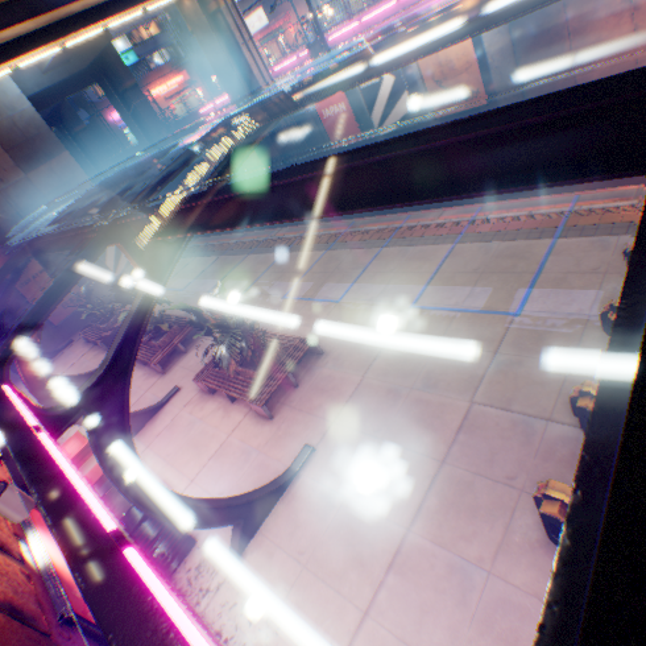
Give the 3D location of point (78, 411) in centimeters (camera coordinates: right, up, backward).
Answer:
(-389, -140, -655)

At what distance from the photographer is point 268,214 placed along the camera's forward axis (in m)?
4.39

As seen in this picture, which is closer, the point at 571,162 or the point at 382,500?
the point at 571,162

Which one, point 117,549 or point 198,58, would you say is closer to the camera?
point 117,549

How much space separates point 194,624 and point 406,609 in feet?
20.3

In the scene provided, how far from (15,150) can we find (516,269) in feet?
90.3

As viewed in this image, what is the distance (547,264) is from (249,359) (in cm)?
860

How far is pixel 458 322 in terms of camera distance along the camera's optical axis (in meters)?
11.5

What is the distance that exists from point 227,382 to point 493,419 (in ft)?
25.3

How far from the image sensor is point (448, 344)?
36.2 ft

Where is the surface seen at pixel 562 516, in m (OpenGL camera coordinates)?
(0.59, -0.47, -1.10)

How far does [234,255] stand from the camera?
24.0 m

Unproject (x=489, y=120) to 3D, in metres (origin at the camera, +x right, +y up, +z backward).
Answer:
(0.98, 1.20, -2.49)

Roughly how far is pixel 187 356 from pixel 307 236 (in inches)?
329

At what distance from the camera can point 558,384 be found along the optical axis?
29.1 feet

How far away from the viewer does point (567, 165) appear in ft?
8.03

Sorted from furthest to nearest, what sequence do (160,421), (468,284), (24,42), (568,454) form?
(24,42) → (160,421) → (468,284) → (568,454)

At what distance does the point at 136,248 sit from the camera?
6928 mm

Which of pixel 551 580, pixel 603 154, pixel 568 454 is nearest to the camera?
pixel 551 580

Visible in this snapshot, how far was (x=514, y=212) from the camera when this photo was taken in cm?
1424

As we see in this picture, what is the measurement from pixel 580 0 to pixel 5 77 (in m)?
28.8

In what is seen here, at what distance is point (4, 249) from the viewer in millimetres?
15614

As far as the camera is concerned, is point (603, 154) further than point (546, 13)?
No
